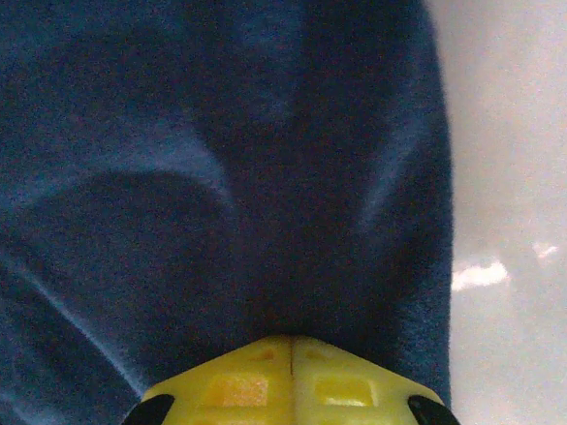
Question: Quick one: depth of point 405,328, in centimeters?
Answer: 8.7 cm.

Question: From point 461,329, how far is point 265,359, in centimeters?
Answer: Straight line: 4.3 cm.

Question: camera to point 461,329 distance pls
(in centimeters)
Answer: Somewhere near 8.2 cm.

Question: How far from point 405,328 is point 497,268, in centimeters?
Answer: My estimate is 2.5 cm.

